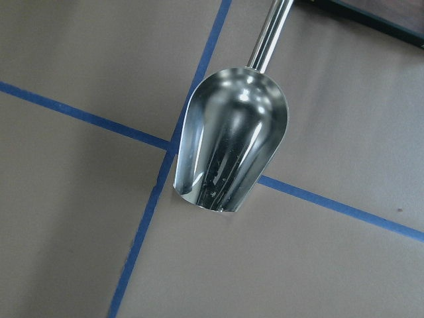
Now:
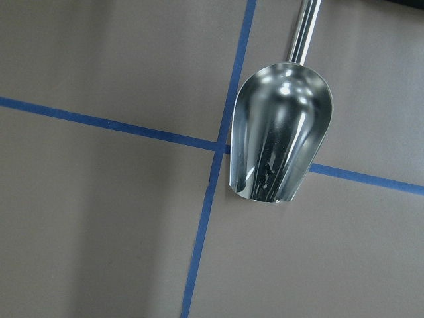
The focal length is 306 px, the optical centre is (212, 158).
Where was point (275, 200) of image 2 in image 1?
[220, 208]
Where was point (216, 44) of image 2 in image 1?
[184, 41]
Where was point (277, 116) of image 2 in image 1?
[233, 122]
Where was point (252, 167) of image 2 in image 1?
[201, 172]
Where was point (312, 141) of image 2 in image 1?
[265, 153]
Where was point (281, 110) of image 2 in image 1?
[238, 117]
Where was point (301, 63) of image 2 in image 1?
[262, 72]
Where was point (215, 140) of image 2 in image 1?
[169, 139]
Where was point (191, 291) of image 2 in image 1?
[121, 294]
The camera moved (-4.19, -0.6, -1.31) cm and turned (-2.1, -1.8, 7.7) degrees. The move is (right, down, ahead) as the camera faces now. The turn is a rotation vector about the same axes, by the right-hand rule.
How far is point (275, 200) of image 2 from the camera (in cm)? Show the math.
Match in image 1: (220, 208)
Lens distortion: small
With the camera's turn undone = (220, 208) rotated by (2.1, 1.8, -7.7) degrees = (235, 194)
Parallax in x = 235 - 275 = -40 px
Pixels from centre = 235 - 212 = 23 px
Depth = (focal length * move right - pixels from centre * move ahead) / parallax = (306 * (-4.19) - 23 * (-1.31)) / (-40) = (-1282.14 - (-30.13)) / (-40) = -1252.01 / (-40) = 31.3 cm
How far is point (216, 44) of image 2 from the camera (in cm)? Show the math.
Match in image 1: (184, 41)
Lens distortion: small
With the camera's turn undone = (184, 41) rotated by (2.1, 1.8, -7.7) degrees = (177, 33)
Parallax in x = 177 - 216 = -39 px
Pixels from centre = 177 - 212 = -35 px
Depth = (focal length * move right - pixels from centre * move ahead) / parallax = (306 * (-4.19) - (-35) * (-1.31)) / (-39) = (-1282.14 - 45.85) / (-39) = -1327.99 / (-39) = 34.1 cm
